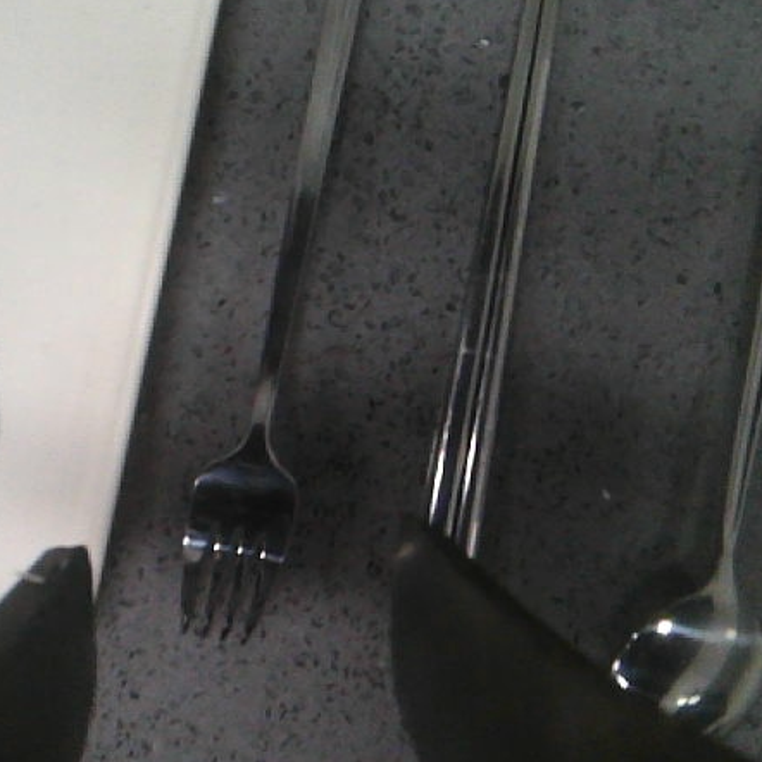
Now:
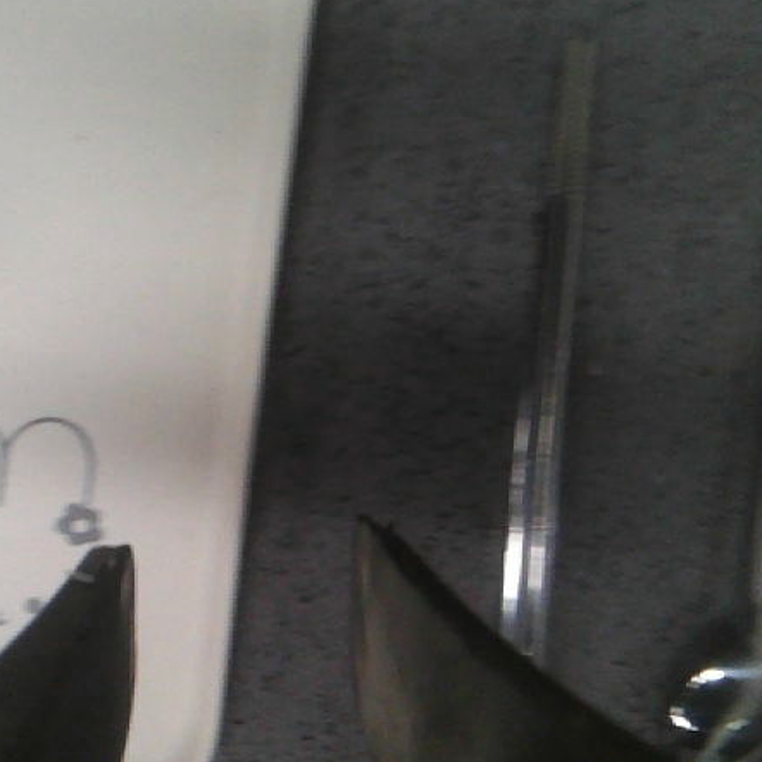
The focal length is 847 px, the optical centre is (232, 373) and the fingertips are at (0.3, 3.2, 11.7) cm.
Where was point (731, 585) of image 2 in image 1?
[694, 529]
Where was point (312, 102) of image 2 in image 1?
out of view
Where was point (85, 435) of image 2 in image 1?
out of view
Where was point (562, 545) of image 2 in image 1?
[502, 451]
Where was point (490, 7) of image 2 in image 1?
out of view
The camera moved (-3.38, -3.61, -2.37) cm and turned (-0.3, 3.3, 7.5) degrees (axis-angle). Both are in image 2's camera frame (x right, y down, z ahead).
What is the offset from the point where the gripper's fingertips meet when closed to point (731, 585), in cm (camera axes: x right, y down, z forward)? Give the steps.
In image 1: (694, 529)
Lens distortion: small
With the camera's turn undone = (694, 529) rotated by (0.3, -3.3, -7.5) degrees = (648, 463)
Disparity in y = 463 - 585 = -122 px
Pixels from centre = 463 - 373 = 90 px
Depth = (focal length · move down - pixels from centre · move ahead) / disparity = (847 · (-3.61) - 90 · (-2.37)) / (-122) = (-3057.67 - (-213.3)) / (-122) = -2844.37 / (-122) = 23.3 cm
Right of the camera ≈ 13.5 cm
Down from the camera ≈ 5.8 cm
From the fingertips = (right, down, depth) - fingertips = (13.5, 5.8, 23.3) - (0.3, 3.2, 11.7) = (13.2, 2.6, 11.6) cm
If I closed now, would that point be between the fingertips? no
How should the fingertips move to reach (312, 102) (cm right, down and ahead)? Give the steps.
In image 1: out of view, so can't triangulate
Estimated depth ≈ 22.0 cm
Right of the camera = (x - centre x) · depth / focal length = (312 - 232) · 22.0 / 847 = 2.1 cm
Down from the camera = (y - centre y) · depth / focal length = (102 - 373) · 22.0 / 847 = -7.0 cm
From the fingertips = (right, down, depth) - fingertips = (2.1, -7.0, 22.0) - (0.3, 3.2, 11.7) = (1.8, -10.2, 10.3) cm
If I closed now, would that point be between the fingertips? no
